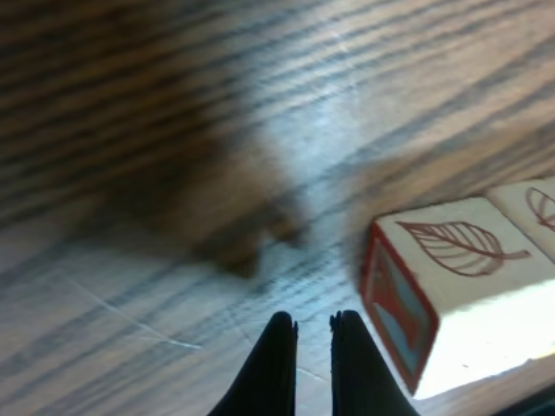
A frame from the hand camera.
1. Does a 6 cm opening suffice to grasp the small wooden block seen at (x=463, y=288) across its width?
yes
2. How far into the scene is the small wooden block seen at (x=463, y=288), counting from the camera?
~8.3 cm
